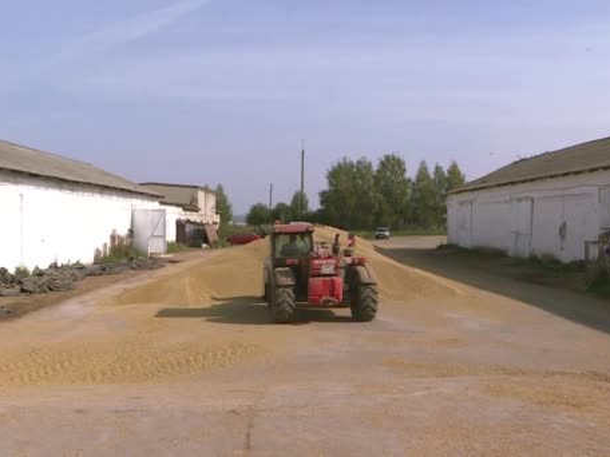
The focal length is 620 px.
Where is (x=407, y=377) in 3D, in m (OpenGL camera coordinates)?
(1.35, -1.97, -8.31)

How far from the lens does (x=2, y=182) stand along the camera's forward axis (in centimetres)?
2002

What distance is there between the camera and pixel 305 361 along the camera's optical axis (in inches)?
370

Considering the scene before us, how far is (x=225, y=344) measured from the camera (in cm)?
1067

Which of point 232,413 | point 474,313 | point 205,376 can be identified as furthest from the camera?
point 474,313

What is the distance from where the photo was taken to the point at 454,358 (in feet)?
31.7

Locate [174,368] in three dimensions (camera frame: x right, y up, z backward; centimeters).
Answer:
(-192, -206, -907)

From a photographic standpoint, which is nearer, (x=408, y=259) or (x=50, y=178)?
(x=50, y=178)

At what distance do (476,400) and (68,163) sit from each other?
33048 millimetres

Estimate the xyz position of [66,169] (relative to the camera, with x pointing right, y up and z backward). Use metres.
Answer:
(-11.85, 2.95, -30.36)

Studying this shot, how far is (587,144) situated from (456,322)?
24927 millimetres

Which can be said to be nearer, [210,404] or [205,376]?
[210,404]

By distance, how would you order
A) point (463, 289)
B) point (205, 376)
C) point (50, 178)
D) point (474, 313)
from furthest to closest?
point (50, 178)
point (463, 289)
point (474, 313)
point (205, 376)

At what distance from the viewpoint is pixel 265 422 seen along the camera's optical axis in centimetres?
595

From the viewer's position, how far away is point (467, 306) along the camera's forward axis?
15.4 m

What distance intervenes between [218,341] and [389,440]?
5.85 m

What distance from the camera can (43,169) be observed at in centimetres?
2451

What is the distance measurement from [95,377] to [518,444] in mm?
5699

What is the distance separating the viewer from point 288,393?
281 inches

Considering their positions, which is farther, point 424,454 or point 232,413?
point 232,413

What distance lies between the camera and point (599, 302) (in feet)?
53.6

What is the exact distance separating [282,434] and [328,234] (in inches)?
806

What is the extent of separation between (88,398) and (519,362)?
6.17 metres
